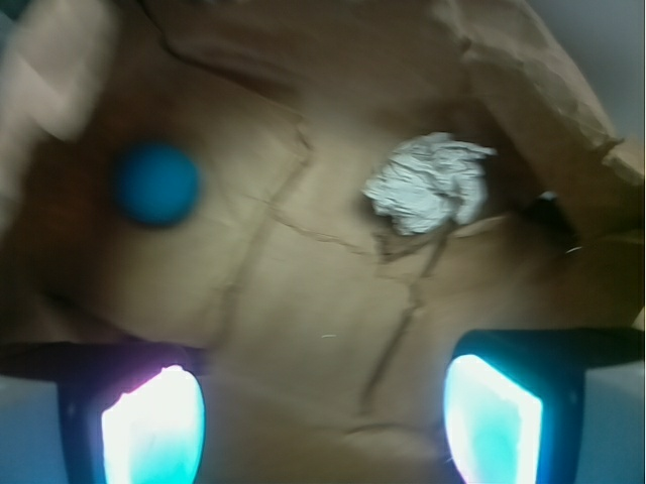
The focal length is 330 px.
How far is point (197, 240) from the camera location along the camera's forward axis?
7.55 inches

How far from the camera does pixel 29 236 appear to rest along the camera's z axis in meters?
0.18

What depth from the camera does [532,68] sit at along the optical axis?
0.378ft

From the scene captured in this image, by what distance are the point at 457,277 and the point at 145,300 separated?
0.621ft

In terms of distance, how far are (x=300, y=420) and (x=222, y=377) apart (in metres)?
0.06

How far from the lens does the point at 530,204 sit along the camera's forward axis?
20.1cm

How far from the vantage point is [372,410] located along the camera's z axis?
20.6 centimetres

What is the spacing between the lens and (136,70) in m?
0.18

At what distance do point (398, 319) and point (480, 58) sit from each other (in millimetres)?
144

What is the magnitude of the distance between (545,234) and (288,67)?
186 mm

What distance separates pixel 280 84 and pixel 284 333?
0.14 meters

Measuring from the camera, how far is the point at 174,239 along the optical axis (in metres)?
0.19

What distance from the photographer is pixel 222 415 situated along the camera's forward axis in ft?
0.65

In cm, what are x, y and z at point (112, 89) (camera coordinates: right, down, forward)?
(-11.2, -9.1, 18.3)

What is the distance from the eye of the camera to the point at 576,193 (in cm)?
14.4

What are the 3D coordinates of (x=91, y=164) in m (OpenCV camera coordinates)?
(-0.124, -0.047, 0.185)

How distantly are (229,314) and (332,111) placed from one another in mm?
133

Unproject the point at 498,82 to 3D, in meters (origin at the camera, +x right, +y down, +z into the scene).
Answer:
(0.079, -0.068, 0.131)
